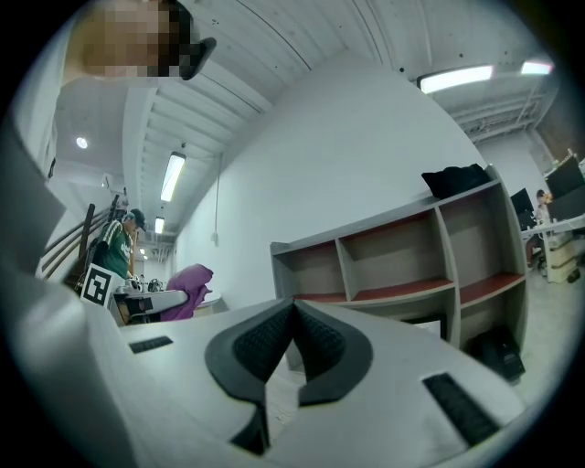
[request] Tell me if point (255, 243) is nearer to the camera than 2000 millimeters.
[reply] Yes
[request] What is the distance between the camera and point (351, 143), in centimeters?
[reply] 58.1 centimeters
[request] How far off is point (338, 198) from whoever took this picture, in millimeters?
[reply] 598 millimeters
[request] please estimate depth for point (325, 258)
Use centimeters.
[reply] 59.5 centimeters
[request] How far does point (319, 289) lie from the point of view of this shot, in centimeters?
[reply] 58.9 centimeters
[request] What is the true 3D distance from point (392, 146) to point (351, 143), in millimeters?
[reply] 197 millimeters
